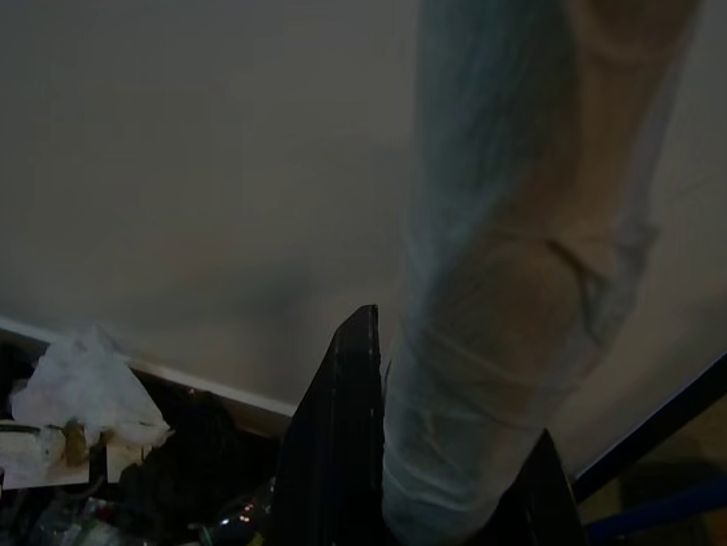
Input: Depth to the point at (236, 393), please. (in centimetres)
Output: Approximately 70.3 centimetres.
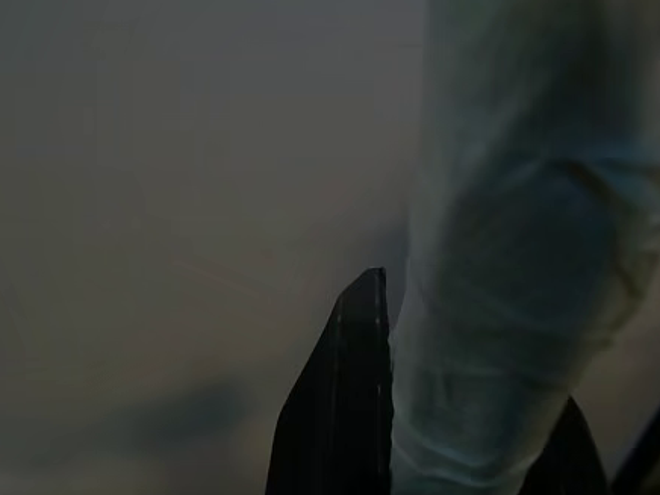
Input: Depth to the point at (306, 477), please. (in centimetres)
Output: Approximately 6.8 centimetres.
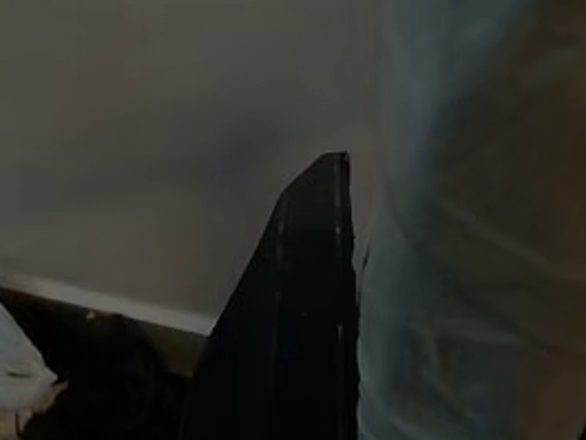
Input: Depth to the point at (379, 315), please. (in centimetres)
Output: Approximately 6.4 centimetres.
